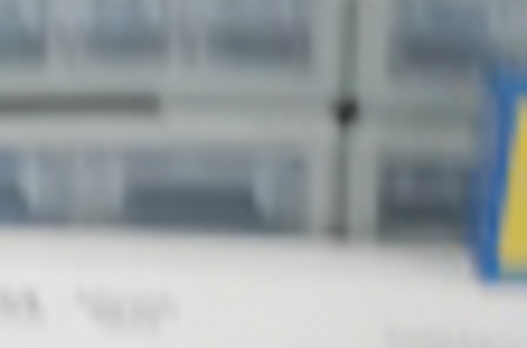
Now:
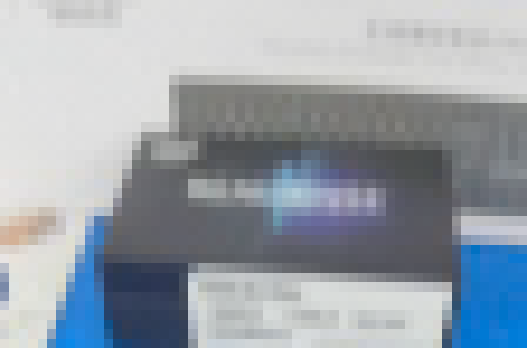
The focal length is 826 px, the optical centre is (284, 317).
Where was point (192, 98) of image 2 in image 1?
out of view
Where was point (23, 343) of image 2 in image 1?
out of view
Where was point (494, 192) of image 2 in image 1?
out of view
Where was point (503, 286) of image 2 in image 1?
out of view
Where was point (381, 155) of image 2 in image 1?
out of view
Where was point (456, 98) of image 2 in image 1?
out of view
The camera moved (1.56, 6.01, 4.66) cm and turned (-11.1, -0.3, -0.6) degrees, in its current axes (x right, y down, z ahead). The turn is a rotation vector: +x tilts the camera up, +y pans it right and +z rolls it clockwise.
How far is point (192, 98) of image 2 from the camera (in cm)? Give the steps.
In image 1: out of view, so can't triangulate
Depth: about 37.4 cm
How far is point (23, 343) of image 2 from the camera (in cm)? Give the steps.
In image 1: out of view, so can't triangulate
Depth: about 35.8 cm
